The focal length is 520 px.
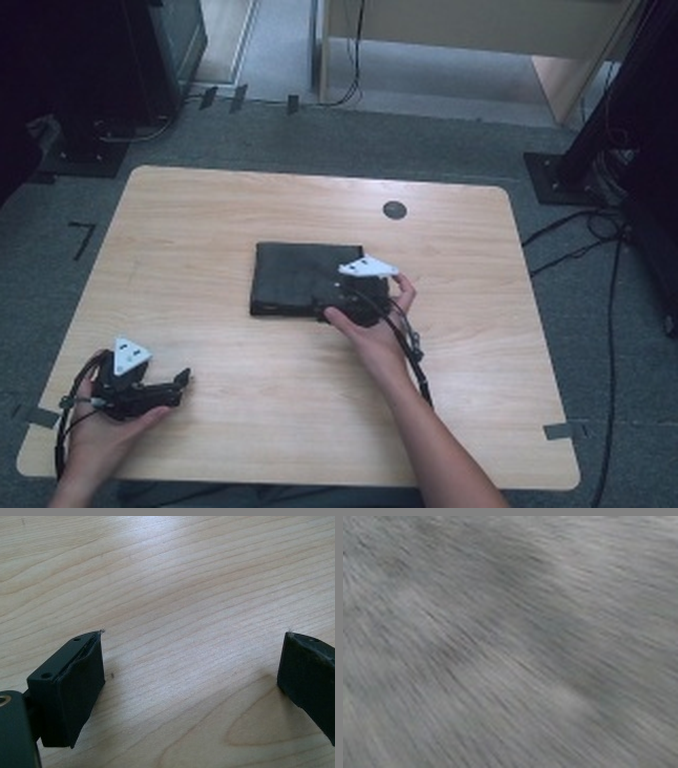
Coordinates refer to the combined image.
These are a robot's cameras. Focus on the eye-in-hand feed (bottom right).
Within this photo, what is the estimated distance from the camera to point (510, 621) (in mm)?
196

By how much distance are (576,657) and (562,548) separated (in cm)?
5.3

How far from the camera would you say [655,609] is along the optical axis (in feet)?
0.657

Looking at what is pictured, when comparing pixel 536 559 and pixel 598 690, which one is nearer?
pixel 598 690

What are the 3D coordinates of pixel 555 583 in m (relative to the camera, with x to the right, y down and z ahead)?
(0.017, -0.022, 0.204)

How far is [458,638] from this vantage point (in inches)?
7.52

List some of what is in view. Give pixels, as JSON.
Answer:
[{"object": "cloth", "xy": [489, 654]}]

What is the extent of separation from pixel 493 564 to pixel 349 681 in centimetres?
7.5

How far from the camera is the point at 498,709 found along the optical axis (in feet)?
0.568

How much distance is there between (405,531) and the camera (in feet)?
0.743

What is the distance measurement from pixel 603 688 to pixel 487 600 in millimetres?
57

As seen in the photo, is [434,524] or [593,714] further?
[434,524]

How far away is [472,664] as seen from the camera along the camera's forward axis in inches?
7.25

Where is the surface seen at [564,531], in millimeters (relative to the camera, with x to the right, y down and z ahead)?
(22, -46, 222)

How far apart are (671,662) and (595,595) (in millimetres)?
38

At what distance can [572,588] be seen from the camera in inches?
8.01

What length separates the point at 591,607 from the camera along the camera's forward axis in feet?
0.651
